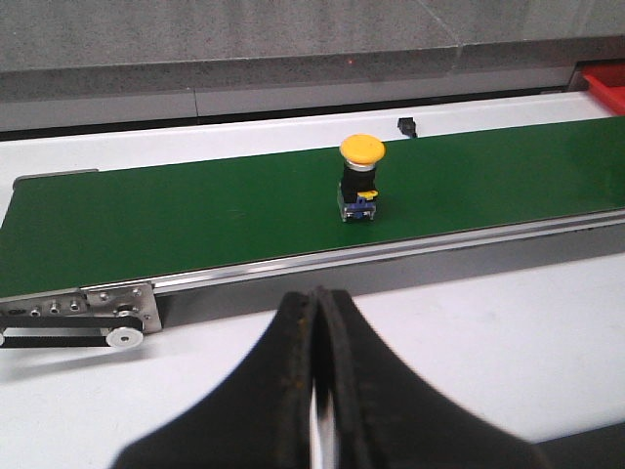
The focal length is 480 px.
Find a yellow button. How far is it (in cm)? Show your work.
Position in the image: (361, 149)
Endpoints: (340, 149), (385, 149)
Size in the image = 385 − 340 = 45 px
Actual size ≈ 3.9 cm
Distance = focal length × actual size ÷ size in the image = 480 × 3.9 ÷ 45 = 41.6 cm
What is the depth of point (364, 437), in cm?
6.5
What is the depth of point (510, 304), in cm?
46.3
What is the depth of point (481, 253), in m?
0.512
